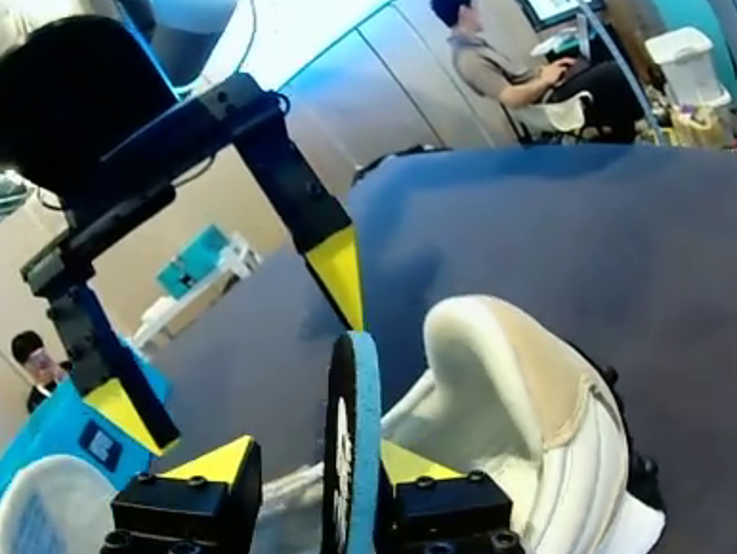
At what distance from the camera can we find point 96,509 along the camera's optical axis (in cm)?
8.4

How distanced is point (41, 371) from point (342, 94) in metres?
2.157

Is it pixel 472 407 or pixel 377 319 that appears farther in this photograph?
pixel 377 319

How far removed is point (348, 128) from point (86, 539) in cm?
216.3

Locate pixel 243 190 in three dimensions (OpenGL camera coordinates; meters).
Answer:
(-0.717, 0.510, -2.230)

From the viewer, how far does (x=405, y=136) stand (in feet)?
6.859

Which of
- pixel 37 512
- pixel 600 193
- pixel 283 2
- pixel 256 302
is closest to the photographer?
pixel 37 512

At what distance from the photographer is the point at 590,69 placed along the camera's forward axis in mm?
1403

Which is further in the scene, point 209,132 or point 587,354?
point 587,354

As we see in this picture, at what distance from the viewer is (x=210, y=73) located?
5.951ft

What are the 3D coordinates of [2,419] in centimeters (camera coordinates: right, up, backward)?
(-193.2, -77.2, -139.7)

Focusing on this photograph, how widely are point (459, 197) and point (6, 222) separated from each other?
274.8cm

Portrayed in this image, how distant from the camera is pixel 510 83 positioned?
5.324 feet

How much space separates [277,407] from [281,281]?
0.356 m

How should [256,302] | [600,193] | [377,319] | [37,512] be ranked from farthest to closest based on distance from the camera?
1. [256,302]
2. [377,319]
3. [600,193]
4. [37,512]

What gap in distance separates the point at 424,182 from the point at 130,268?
7.460 feet

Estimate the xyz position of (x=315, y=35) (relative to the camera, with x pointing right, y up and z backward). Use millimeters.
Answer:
(-204, 1100, -1592)

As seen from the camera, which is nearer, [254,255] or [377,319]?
[377,319]

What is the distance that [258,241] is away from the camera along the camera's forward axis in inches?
92.15

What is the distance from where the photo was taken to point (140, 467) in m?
0.399

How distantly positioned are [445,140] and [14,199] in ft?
20.100

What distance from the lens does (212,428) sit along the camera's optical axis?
15.86 inches

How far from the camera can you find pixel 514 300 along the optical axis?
11.21 inches
